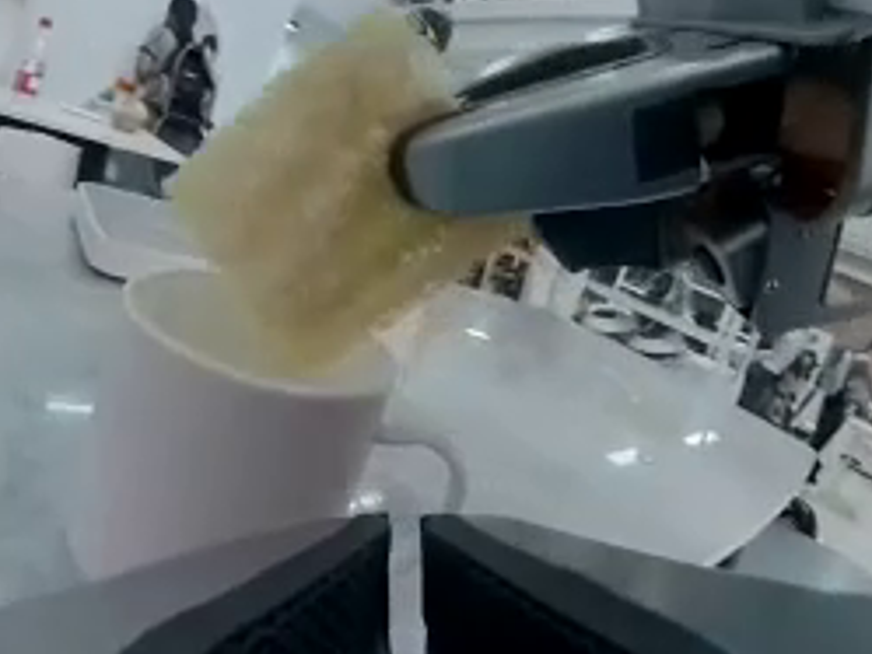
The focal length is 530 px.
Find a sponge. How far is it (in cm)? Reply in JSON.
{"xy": [320, 169], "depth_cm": 12.4}
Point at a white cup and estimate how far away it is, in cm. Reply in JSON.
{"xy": [211, 449], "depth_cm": 12.4}
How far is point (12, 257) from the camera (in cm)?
33.5
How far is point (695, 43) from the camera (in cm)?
13.2
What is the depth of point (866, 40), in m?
0.103
